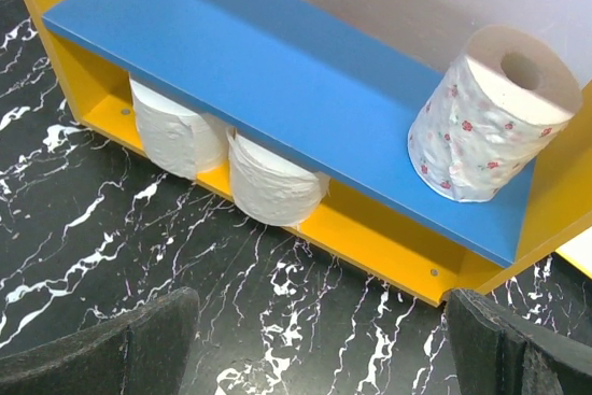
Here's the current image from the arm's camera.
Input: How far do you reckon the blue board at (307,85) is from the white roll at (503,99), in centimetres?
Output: 19.8 centimetres.
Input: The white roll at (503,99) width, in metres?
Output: 0.100 metres.
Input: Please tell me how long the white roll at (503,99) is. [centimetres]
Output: 15.2 centimetres.
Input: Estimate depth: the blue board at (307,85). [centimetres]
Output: 42.4 centimetres.
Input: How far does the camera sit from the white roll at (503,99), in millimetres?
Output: 313 millimetres.
